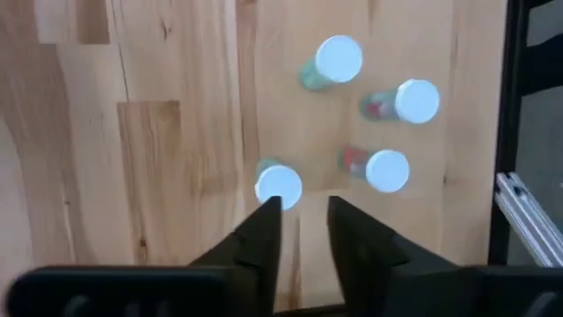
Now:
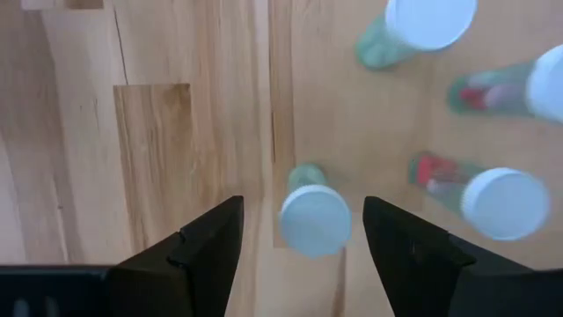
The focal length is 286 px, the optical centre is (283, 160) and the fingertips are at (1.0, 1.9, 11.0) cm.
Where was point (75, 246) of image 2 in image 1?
[79, 235]
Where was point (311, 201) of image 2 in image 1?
[275, 175]
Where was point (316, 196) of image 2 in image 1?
[278, 171]
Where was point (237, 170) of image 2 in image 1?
[217, 165]
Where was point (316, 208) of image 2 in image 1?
[279, 179]
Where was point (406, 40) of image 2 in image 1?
[328, 76]
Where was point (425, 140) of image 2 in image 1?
[346, 136]
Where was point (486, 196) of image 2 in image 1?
[377, 167]
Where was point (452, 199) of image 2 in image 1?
[362, 172]
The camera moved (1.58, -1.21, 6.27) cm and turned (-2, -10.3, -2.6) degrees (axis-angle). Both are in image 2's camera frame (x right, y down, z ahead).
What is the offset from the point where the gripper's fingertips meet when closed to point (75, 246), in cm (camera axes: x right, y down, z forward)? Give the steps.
In image 1: (79, 235)
Lens distortion: small
With the camera's turn undone = (79, 235) rotated by (2, 10.3, 2.6) degrees = (147, 210)
Disparity in x = 147 − 75 = 72 px
Pixels from centre = 147 − 283 = -136 px
Depth = (focal length × move right − pixels from centre × move ahead) / disparity = (286 × 1.58 − (-136) × 6.27) / 72 = (451.88 − (-852.72)) / 72 = 1304.6 / 72 = 18.1 cm
Right of the camera ≈ -13.4 cm
Down from the camera ≈ 5.5 cm
Offset = (right, down, depth) − fingertips = (-13.4, 5.5, 18.1) − (1.0, 1.9, 11.0) = (-14.4, 3.6, 7.1) cm
Between the fingers? no
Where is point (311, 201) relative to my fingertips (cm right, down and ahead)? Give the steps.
In image 1: (275, 175)
Lens distortion: small
With the camera's turn undone = (275, 175) rotated by (2, 10.3, 2.6) degrees = (326, 166)
Disparity in y = 166 − 201 = -35 px
Pixels from centre = 166 − 160 = 6 px
Depth = (focal length × move down − pixels from centre × move ahead) / disparity = (286 × (-1.21) − 6 × 6.27) / (-35) = (-346.06 − 37.62) / (-35) = -383.68 / (-35) = 11.0 cm
Right of the camera = (x − centre x) × depth / focal length = (311 − 283) × 11.0 / 286 = 1.1 cm
Down from the camera = (y − centre y) × depth / focal length = (201 − 160) × 11.0 / 286 = 1.6 cm
Offset = (right, down, depth) − fingertips = (1.1, 1.6, 11.0) − (1.0, 1.9, 11.0) = (0.1, -0.3, 0.0) cm
Between the fingers? yes
